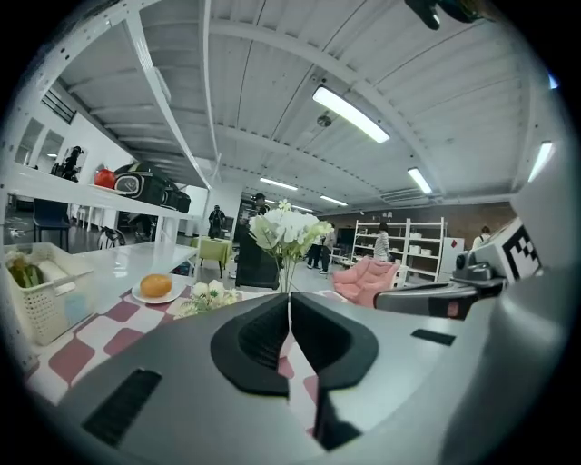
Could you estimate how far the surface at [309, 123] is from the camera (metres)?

2.00 meters

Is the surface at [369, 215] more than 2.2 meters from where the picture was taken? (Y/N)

Y

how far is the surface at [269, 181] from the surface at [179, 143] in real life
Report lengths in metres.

3.47 meters

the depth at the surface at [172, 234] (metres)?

1.54 meters

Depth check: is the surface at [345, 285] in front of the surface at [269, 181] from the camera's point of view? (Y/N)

Y

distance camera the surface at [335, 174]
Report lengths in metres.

3.47 meters

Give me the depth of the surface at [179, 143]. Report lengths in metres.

0.58 meters

